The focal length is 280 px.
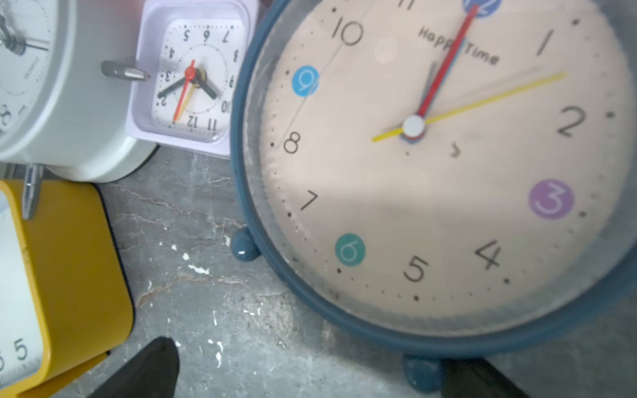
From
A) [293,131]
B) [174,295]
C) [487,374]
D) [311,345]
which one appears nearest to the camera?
[487,374]

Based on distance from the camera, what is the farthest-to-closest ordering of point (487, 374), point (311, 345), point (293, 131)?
1. point (311, 345)
2. point (293, 131)
3. point (487, 374)

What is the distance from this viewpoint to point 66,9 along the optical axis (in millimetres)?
112

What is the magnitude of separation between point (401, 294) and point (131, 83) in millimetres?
139

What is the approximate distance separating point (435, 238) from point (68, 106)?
0.506 feet

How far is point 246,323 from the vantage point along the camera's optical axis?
138mm

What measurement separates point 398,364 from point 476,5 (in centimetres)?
12.5

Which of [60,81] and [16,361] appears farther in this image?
[16,361]

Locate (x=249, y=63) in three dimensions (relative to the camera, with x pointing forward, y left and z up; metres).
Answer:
(0.100, 0.026, 0.047)

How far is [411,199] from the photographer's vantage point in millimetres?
92

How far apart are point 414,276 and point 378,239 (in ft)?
0.050

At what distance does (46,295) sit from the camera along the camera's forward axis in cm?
12.3

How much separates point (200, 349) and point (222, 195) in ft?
0.253

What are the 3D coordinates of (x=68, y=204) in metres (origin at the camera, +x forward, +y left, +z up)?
(0.144, 0.137, -0.003)

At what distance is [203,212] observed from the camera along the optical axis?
14.4 cm

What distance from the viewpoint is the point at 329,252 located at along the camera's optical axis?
0.320 ft

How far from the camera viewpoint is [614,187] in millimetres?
76

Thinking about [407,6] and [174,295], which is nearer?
[407,6]

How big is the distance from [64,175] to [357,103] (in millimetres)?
161

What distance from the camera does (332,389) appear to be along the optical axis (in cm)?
12.6

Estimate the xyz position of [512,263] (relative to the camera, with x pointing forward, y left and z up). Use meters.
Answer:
(0.082, -0.055, -0.017)

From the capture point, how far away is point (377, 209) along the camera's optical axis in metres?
0.095
